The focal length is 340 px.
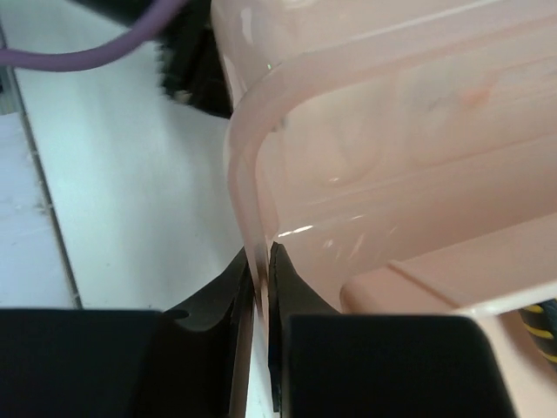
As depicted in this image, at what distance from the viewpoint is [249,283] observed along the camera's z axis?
0.106 metres

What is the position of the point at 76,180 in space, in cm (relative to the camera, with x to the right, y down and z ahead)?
(-20.3, -3.4, 33.9)

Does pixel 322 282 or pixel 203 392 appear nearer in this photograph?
pixel 203 392

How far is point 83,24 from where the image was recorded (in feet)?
1.064

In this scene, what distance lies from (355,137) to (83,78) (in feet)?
0.895

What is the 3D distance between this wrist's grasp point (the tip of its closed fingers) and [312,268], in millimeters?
213

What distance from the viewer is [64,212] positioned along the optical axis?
1.120 ft

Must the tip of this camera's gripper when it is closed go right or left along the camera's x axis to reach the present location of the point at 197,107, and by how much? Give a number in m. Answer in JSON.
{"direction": "left", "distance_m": 0.048}

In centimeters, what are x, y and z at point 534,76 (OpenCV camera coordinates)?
(25.2, -13.6, 33.1)

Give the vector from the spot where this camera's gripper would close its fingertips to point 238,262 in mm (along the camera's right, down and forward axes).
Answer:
(-8, 0, -31)

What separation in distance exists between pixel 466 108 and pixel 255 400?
0.377m

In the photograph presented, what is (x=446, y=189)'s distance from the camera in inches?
13.75

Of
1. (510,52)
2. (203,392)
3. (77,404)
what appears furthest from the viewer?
(510,52)

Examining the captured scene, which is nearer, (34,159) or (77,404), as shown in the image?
(77,404)

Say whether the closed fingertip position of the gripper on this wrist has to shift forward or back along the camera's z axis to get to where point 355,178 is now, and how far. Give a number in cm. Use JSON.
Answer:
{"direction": "forward", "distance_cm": 19.6}

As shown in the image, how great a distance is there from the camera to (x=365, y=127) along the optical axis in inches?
13.40

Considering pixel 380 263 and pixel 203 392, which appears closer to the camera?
pixel 203 392

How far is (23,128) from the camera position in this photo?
0.330 meters

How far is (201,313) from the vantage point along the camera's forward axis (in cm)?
7.5

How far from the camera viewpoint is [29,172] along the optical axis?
0.334 meters

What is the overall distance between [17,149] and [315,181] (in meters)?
0.296

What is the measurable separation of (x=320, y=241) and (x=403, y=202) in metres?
0.094

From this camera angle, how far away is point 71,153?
0.336 m

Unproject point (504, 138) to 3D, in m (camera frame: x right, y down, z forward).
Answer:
(0.229, -0.076, 0.342)

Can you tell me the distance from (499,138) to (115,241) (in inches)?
15.90

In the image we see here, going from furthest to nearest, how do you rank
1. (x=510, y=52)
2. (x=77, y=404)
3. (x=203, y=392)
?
(x=510, y=52) → (x=203, y=392) → (x=77, y=404)

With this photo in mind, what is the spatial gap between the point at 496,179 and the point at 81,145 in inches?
16.55
